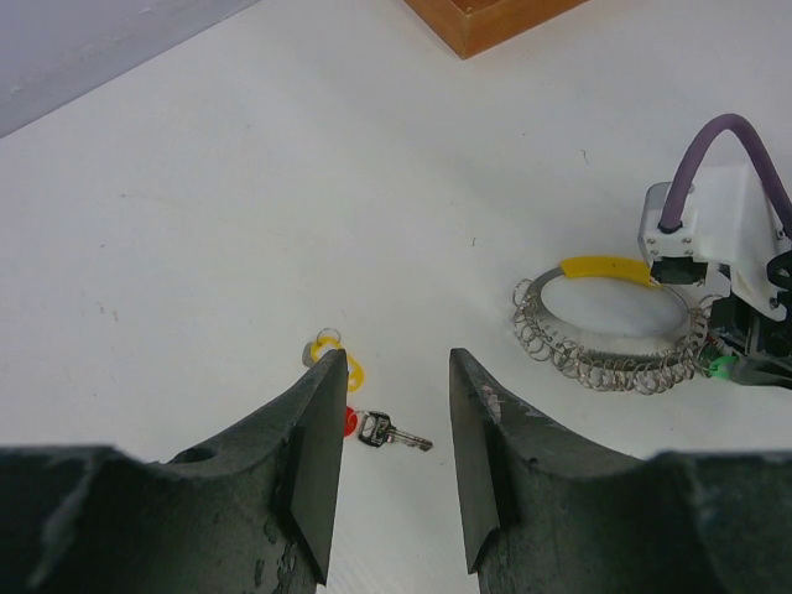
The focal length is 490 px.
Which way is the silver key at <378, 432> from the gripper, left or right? left
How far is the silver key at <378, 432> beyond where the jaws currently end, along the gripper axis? 6 cm
